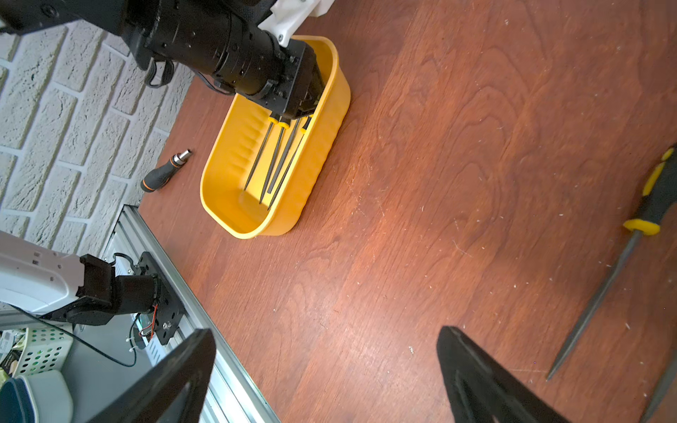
How much further along its pointing direction must the tool tip go to reach the level of the yellow tub at (231, 204)? Tell me briefly.
10.3 inches in the pointing direction.
side-to-side offset of the yellow tub at (231, 204) from fingertips
Tell me briefly.
Something like 5.9 inches to the left.
